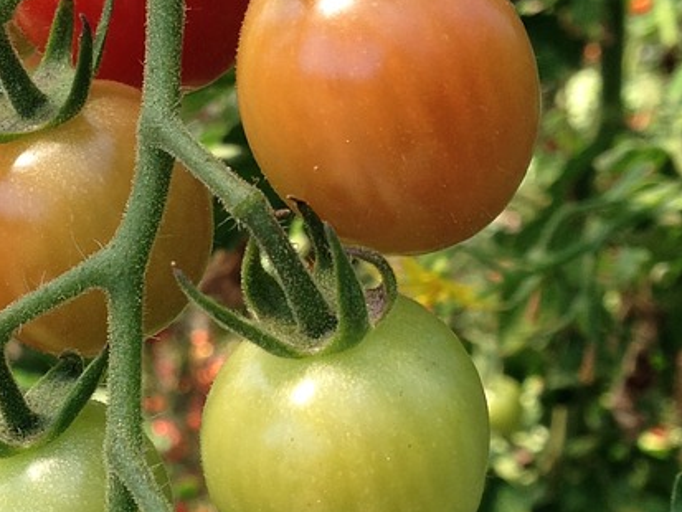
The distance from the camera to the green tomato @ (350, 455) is 21.1 centimetres.
